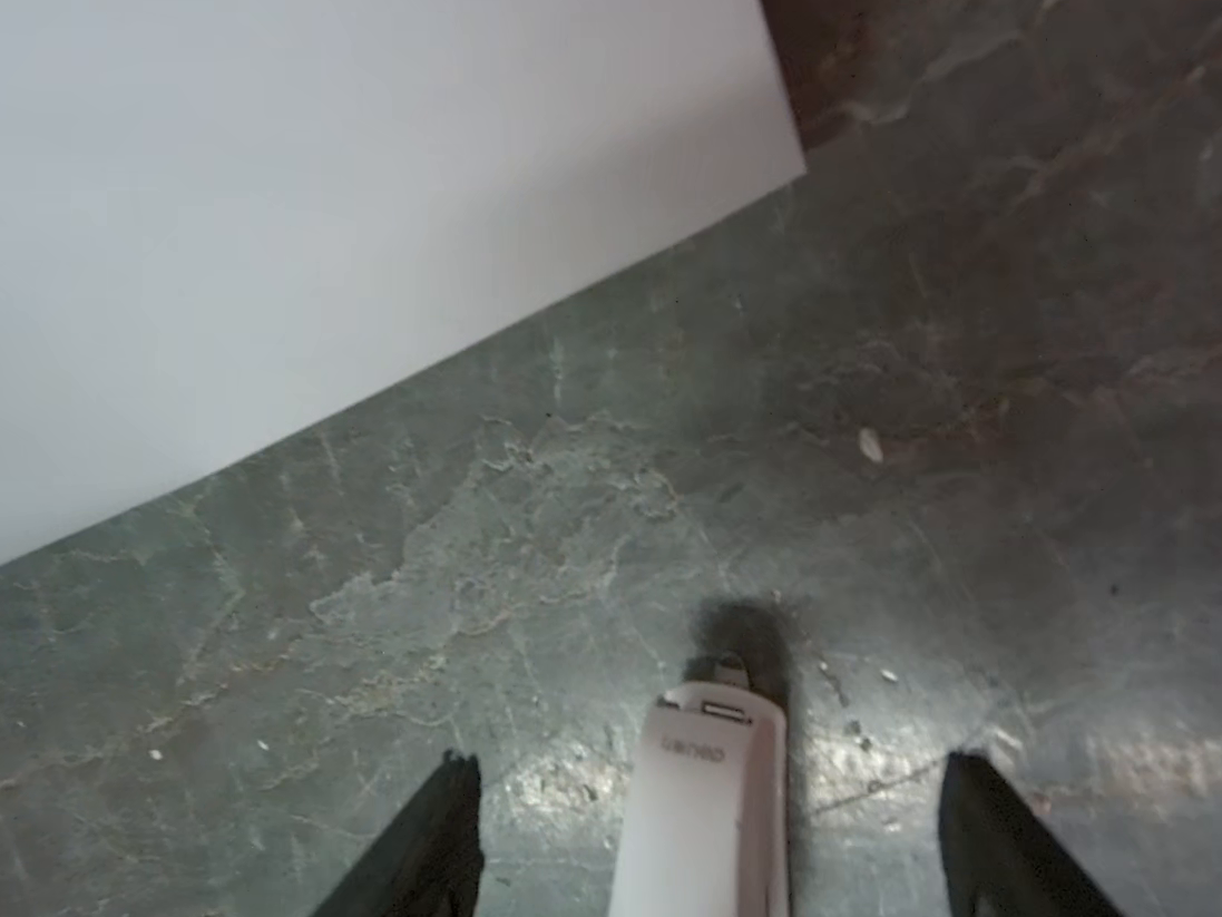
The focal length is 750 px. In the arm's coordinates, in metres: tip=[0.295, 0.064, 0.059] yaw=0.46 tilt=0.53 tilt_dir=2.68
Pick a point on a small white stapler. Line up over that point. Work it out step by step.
Small white stapler: at (701, 871)
Going straight down, the gripper lands at: (793, 654)
Gap right in the picture ≈ -0.008 m
Gap up in the picture ≈ -0.022 m
Picture right, in the arm's axes = (cos(yaw), sin(yaw)) = (cos(0.46), sin(0.46)) = (0.896, 0.444)
Picture up, in the arm's axes = (-sin(yaw), cos(yaw)) = (-0.444, 0.896)
Move = gap right · picture right + gap up · picture up = -0.008 · (0.896, 0.444) + (-0.022) · (-0.444, 0.896) = (0.003, -0.023) m
Target = tip + move = (0.295, 0.064) + (0.003, -0.023) = (0.298, 0.041) m
Distance to move = √(0.003² + (-0.023)²) = 0.023 m
Already lined up (within 0.02 m)? 0.023 ≥ 0.02, so no
